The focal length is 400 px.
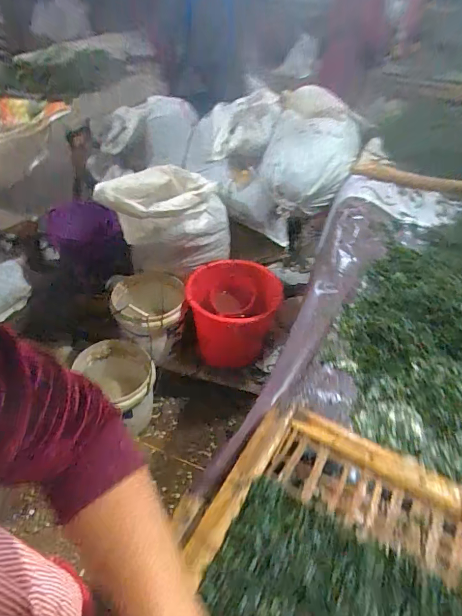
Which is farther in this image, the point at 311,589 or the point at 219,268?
the point at 219,268

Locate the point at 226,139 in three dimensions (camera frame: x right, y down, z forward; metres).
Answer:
(-0.019, -0.672, 1.581)

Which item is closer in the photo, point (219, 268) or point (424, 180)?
point (424, 180)

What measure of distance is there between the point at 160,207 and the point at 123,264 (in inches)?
19.31

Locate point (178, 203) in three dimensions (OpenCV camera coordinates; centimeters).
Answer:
(-17.1, -33.8, 128.9)

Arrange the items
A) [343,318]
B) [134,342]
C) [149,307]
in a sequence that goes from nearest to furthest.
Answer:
[343,318]
[134,342]
[149,307]

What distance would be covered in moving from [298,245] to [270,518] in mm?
1354

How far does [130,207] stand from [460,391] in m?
1.040

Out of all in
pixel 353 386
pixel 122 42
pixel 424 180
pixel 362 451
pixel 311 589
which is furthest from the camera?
pixel 122 42

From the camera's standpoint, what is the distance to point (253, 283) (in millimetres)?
1583

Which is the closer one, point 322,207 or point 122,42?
point 322,207

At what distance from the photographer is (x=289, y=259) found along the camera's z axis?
173.1 centimetres

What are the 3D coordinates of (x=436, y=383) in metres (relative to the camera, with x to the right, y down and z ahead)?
(0.354, 0.129, 0.682)

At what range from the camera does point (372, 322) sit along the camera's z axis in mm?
816

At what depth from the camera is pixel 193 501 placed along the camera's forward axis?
0.517 m

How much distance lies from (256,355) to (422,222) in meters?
0.738

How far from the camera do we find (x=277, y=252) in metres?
1.754

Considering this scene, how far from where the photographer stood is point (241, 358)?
153.8 centimetres

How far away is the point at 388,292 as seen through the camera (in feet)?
2.951

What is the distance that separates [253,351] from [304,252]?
0.496 m

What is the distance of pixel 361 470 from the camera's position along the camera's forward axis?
0.515 m

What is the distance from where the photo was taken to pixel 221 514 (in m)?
0.456

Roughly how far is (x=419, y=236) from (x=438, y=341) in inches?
18.69
